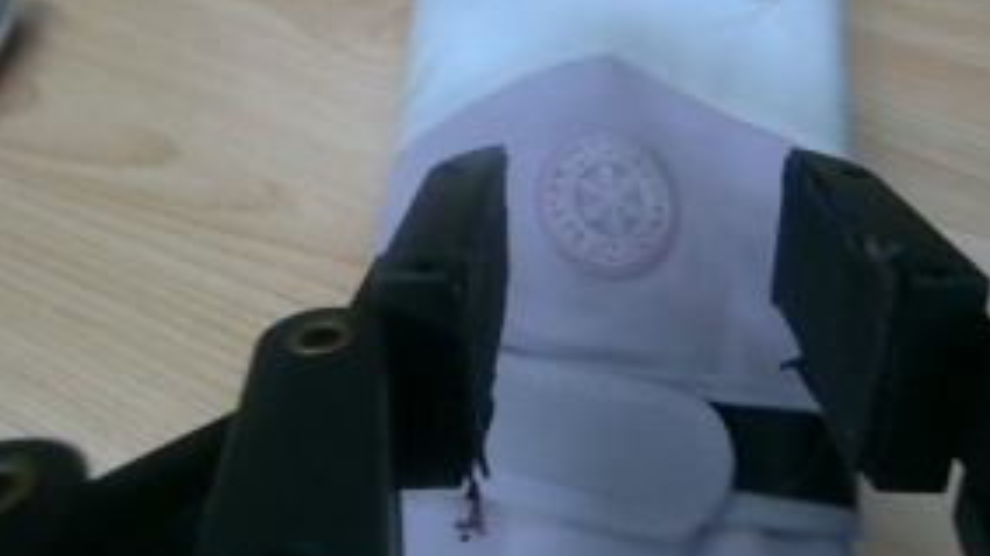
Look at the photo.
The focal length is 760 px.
Am I right that the round emblem is wider than 1 centimeter?

Yes

Give me the range from the camera to the round emblem. Round it. Answer in a sentence.

The round emblem sits about 15 centimeters away.

